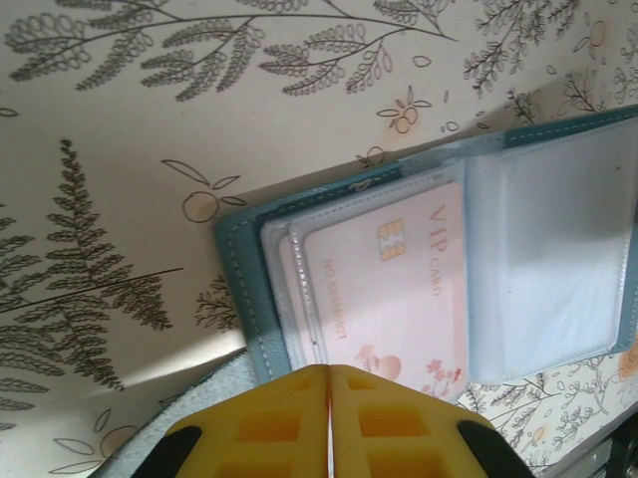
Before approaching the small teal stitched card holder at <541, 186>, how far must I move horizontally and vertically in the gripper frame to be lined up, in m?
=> To line the gripper up with the small teal stitched card holder at <541, 186> in its own frame, it should move 0.070 meters right and 0.032 meters up.
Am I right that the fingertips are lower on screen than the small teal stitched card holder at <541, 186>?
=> Yes.
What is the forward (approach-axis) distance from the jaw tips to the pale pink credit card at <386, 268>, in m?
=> It's 0.031 meters.
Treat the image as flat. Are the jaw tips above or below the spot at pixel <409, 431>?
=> In the image, the jaw tips are above the spot at pixel <409, 431>.
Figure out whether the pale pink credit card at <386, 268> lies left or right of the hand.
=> I'd say right.
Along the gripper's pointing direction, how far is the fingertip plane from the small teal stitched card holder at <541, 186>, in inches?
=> The small teal stitched card holder at <541, 186> is 2.1 inches ahead.
